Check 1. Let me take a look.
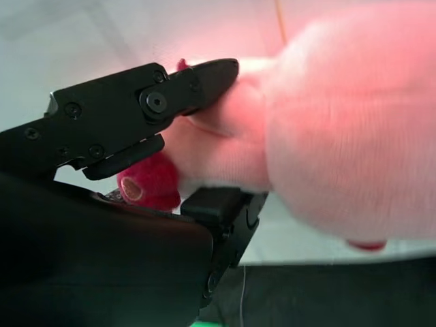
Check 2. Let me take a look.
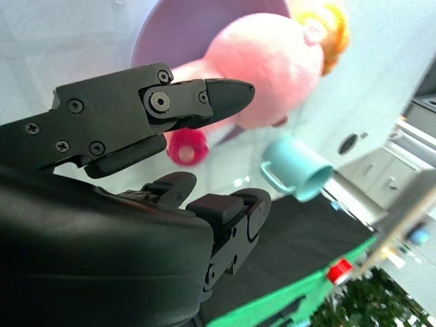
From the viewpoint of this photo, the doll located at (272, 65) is 8.7 inches away.
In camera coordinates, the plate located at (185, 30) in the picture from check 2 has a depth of 10.5 inches.
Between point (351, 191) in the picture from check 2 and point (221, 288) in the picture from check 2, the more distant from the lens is point (351, 191) in the picture from check 2.
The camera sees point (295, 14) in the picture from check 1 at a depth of 5.4 inches.
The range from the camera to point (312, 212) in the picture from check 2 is 40.4 inches.
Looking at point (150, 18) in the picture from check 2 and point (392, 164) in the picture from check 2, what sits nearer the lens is point (150, 18) in the picture from check 2.
